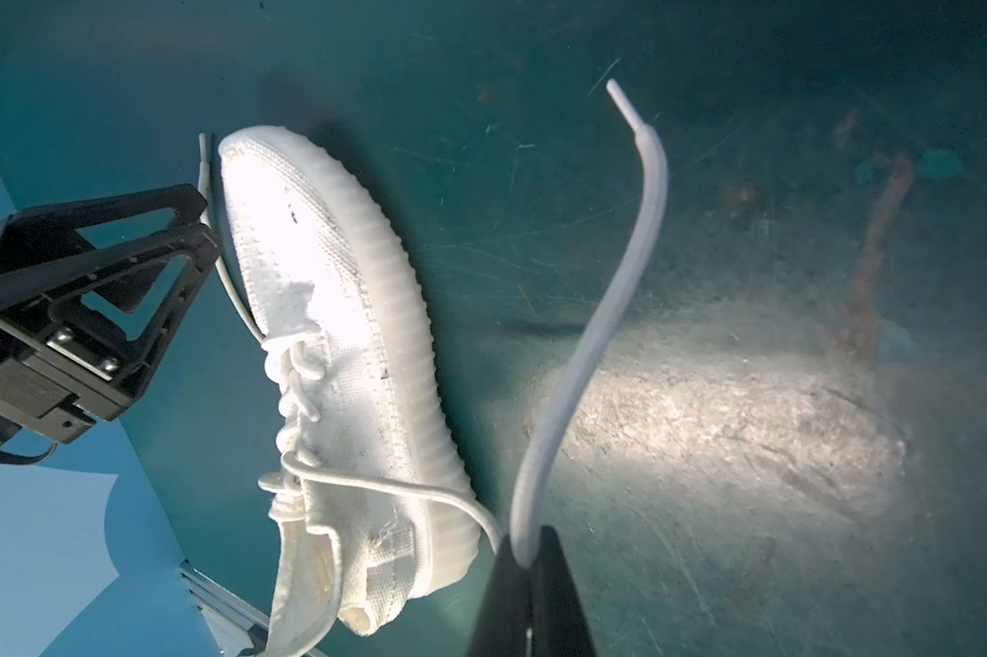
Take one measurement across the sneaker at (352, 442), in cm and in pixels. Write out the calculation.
True size ≈ 20.9 cm
Opposite edges: (342, 166), (360, 634)
Size in the image = √((360 - 342)² + (634 - 166)²) = 468 px
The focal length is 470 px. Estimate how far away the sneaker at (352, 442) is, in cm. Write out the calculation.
Depth = focal length · true size / size in the image = 470 · 20.9 / 468 = 21.0 cm
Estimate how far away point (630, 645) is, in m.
0.231
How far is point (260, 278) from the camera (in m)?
0.234
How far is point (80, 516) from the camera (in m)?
0.617
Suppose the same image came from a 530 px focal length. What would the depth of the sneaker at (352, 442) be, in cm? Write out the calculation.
Depth = focal length · true size / size in the image = 530 · 20.9 / 468 = 23.7 cm
